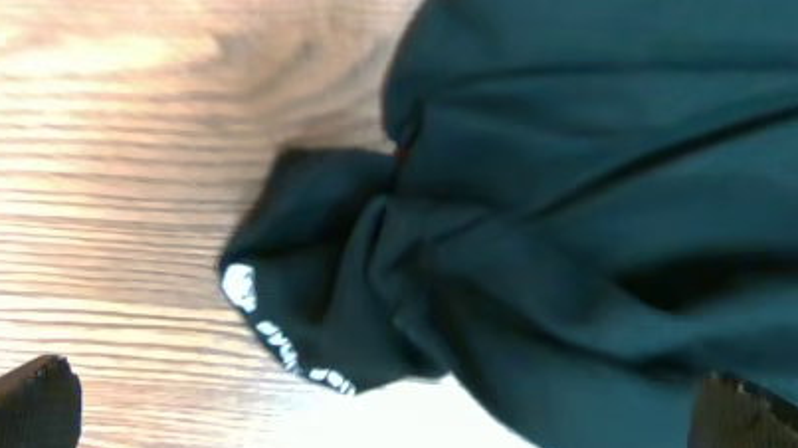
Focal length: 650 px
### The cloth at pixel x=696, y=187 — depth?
around 24.6 centimeters

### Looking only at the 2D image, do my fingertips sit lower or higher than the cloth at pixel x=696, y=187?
lower

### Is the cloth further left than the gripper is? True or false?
false

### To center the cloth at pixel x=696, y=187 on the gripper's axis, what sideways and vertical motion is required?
right by 11.8 centimeters / down by 4.3 centimeters

